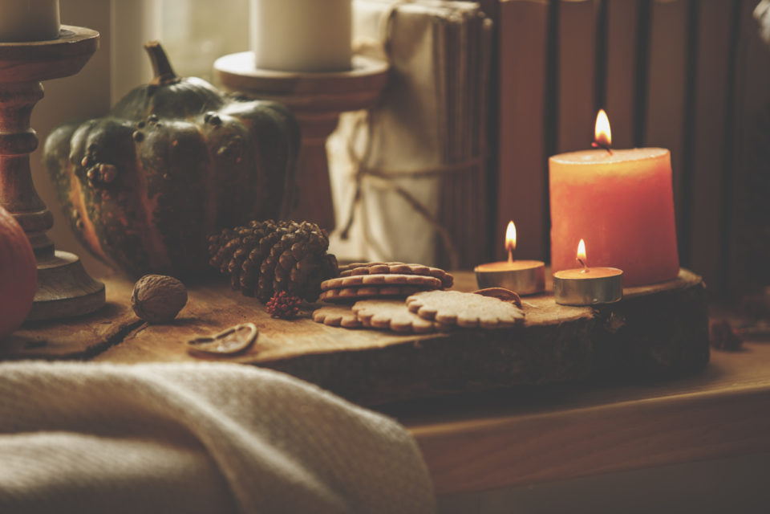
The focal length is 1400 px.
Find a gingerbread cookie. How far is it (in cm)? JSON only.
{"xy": [464, 309], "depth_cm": 72.4}
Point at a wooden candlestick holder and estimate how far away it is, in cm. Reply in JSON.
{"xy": [310, 116], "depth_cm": 96.3}
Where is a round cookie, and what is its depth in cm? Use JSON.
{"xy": [382, 282], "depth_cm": 75.4}
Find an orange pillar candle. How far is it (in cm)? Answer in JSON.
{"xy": [614, 210], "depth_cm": 78.4}
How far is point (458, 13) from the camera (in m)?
0.976
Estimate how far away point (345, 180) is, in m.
1.092
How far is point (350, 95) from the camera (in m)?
0.959
